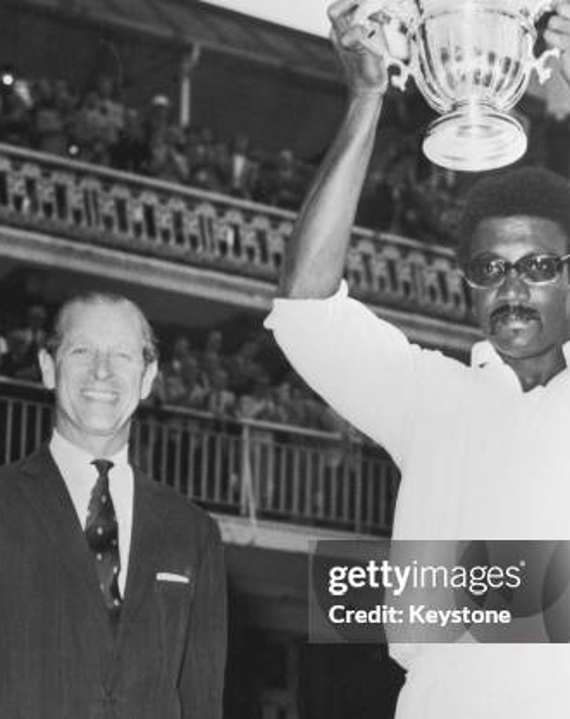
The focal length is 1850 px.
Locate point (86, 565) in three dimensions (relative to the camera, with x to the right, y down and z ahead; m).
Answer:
(-0.30, 0.32, 2.84)

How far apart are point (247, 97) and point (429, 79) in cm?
1014

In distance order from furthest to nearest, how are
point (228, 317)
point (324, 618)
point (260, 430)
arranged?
point (228, 317) → point (260, 430) → point (324, 618)

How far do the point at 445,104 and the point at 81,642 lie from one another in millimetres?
1072

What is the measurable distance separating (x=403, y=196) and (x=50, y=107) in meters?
2.47

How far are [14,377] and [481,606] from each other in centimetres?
701

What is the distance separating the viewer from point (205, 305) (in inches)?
475

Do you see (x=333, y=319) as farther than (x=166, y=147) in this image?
No

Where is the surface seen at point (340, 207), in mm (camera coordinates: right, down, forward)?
(83, -228, 2771)

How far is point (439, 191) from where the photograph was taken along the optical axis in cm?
1220

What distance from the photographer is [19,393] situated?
9.80m

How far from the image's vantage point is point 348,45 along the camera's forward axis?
2.81 m

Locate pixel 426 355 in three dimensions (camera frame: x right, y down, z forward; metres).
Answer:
(0.22, -0.01, 2.90)

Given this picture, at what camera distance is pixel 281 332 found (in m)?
2.87

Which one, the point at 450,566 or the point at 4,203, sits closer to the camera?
the point at 450,566

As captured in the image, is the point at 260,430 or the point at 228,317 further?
the point at 228,317

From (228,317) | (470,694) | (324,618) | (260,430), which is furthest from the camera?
(228,317)

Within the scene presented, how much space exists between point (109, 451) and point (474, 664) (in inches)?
27.5

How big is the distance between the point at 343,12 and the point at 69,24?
9387 mm

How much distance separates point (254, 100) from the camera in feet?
43.1

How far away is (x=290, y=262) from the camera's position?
2848mm

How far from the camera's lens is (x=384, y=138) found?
13.0m

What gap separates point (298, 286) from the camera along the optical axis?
284 centimetres
